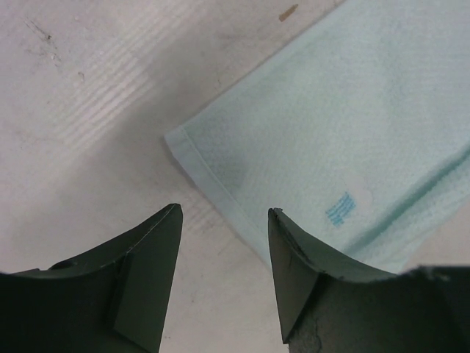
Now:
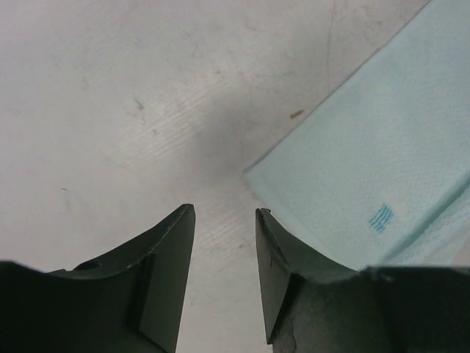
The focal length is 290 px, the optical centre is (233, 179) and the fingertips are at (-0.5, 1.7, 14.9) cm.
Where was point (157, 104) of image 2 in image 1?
[74, 28]
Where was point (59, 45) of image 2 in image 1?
out of view
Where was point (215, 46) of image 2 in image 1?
out of view
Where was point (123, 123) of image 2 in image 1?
[27, 71]
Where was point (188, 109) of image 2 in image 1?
[126, 31]
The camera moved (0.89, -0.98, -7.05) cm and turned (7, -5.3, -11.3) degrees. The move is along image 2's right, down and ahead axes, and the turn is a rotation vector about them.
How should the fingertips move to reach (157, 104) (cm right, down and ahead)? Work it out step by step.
Match in image 1: (74, 28)
Lens distortion: small
Without the rotation = (74, 28) rotated by (-7, 5.3, 11.3) degrees = (141, 53)
Shift in y = 53 - 104 = -51 px
Pixels from centre = 53 - 179 = -126 px
Depth = (focal length * move down - pixels from centre * move ahead) / shift = (290 * (-0.98) - (-126) * (-7.05)) / (-51) = (-284.2 - 888.3) / (-51) = -1172.5 / (-51) = 23.0 cm
Right of the camera = (x - centre x) * depth / focal length = (157 - 233) * 23.0 / 290 = -6.0 cm
Down from the camera = (y - centre y) * depth / focal length = (104 - 179) * 23.0 / 290 = -5.9 cm
Offset = (right, down, depth) - fingertips = (-6.0, -5.9, 23.0) - (-0.5, 1.7, 14.9) = (-5.5, -7.6, 8.1) cm
Is that point where the fingertips would close? no
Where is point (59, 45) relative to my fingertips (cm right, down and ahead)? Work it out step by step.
Match in image 1: out of view, so can't triangulate
Depth by eye: about 21.2 cm
Right of the camera: about -13.0 cm
Down from the camera: about -10.0 cm
Offset = (right, down, depth) - fingertips = (-13.0, -10.0, 21.2) - (-0.5, 1.7, 14.9) = (-12.5, -11.7, 6.3) cm
Is that point where the fingertips would close? no
